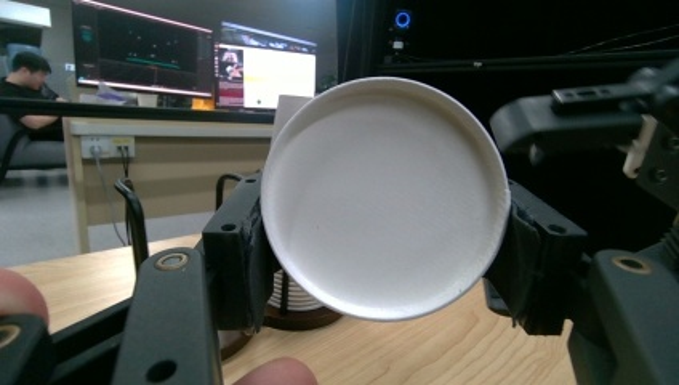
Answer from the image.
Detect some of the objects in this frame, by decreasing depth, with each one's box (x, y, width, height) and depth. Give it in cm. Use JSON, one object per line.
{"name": "black office chair", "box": [0, 114, 66, 69], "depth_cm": 271.0}
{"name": "computer monitor", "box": [215, 21, 102, 91], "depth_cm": 198.3}
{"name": "computer monitor", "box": [72, 0, 143, 98], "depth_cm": 153.9}
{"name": "wooden desk", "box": [64, 117, 208, 135], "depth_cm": 147.7}
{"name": "white wall socket", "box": [80, 135, 55, 24], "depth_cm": 127.2}
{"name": "wooden desk", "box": [13, 247, 562, 138], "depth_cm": 30.7}

